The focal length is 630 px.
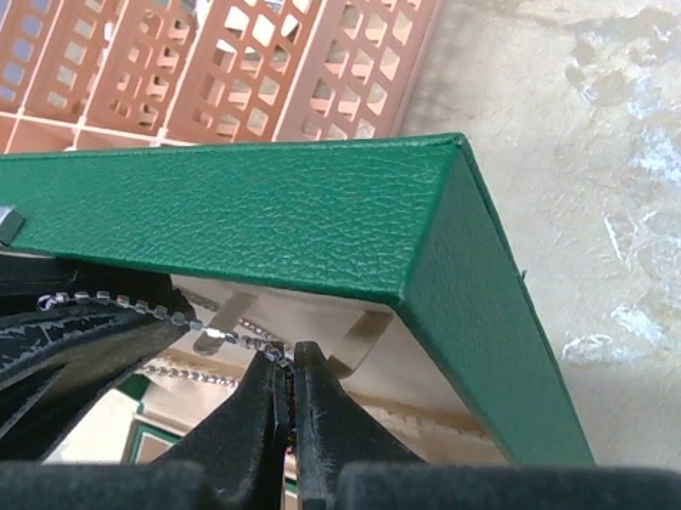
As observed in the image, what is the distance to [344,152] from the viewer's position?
0.11 metres

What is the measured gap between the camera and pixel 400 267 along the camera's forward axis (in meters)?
0.09

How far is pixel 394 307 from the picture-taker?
0.09 metres

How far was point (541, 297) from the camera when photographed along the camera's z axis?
29.1 centimetres

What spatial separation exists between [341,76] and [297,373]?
0.22 metres

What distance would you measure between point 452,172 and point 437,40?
287 mm

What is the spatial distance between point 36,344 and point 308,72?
21.1 centimetres

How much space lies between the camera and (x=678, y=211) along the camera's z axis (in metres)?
0.27

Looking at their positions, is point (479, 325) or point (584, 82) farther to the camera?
point (584, 82)

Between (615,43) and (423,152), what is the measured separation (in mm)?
253

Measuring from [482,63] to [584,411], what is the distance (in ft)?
0.61

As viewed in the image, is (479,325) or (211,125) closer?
(479,325)

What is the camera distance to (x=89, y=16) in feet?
1.46

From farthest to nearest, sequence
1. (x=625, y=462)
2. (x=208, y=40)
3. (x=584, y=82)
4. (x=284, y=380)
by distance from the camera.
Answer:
(x=208, y=40), (x=584, y=82), (x=625, y=462), (x=284, y=380)

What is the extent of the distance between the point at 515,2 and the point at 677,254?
0.524ft

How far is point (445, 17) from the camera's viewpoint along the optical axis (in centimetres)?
36.3

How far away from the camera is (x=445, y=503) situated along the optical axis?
0.03 m

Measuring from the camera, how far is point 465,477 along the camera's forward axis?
0.03 meters

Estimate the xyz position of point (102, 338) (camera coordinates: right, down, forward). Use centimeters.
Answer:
(-4.7, 1.7, 11.9)

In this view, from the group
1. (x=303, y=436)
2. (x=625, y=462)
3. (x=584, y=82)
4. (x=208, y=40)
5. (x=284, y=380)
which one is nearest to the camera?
(x=303, y=436)

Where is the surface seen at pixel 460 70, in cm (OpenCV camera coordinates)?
(6.4, -9.9, 34.8)

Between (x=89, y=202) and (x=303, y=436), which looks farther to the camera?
(x=89, y=202)

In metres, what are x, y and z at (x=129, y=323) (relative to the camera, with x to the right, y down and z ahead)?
(-0.044, 0.014, 0.126)
